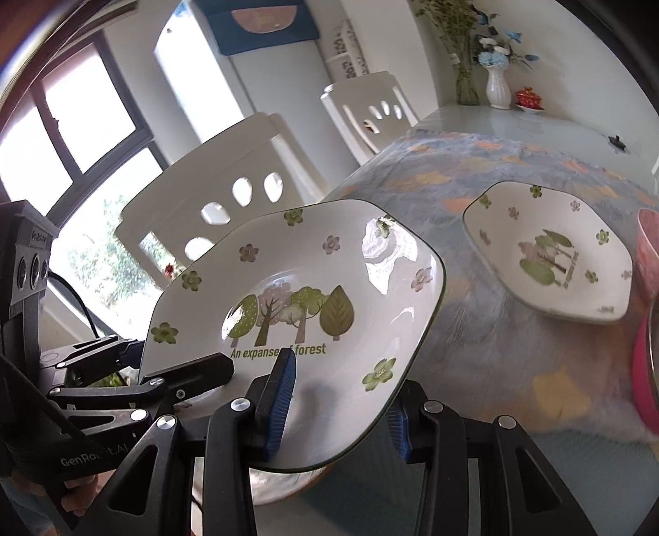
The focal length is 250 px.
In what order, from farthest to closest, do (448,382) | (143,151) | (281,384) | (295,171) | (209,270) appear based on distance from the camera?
(143,151), (295,171), (209,270), (448,382), (281,384)

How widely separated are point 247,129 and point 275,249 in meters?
0.314

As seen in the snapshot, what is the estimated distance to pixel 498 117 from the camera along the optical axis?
48.3 cm

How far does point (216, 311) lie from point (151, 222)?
0.796 ft

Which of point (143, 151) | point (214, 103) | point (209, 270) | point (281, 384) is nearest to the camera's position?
point (281, 384)

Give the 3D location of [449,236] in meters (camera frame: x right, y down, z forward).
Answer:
(0.122, -0.057, 0.239)

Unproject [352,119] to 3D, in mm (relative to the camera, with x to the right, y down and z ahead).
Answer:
(50, -403, 497)

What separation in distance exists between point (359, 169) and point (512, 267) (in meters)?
0.326

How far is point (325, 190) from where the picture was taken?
0.477 m

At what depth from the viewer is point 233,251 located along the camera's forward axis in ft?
0.656

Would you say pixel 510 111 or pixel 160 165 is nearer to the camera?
pixel 510 111

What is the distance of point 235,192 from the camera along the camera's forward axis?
383 mm

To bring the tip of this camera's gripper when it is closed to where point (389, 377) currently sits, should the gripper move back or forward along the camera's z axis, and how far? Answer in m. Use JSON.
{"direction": "back", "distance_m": 0.034}

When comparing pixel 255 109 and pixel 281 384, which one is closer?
pixel 281 384

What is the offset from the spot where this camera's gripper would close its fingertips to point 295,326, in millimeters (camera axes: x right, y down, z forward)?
(-24, -14, 30)

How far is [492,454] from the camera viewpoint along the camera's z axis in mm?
55

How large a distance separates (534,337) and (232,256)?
25.0 centimetres

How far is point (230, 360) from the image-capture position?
0.136m

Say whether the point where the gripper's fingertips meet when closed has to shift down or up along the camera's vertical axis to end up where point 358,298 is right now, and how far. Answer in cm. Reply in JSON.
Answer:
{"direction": "up", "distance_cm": 3.2}

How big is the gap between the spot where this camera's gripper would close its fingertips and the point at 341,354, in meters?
0.008

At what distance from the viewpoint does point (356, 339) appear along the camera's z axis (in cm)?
13.7

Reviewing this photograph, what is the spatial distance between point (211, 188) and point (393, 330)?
0.371 metres

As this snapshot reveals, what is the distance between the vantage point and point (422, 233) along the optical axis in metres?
0.254

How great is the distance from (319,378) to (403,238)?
0.093 meters

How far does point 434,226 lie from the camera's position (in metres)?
0.256

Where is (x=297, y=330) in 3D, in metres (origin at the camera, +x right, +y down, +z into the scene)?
(-0.021, 0.024, 0.157)
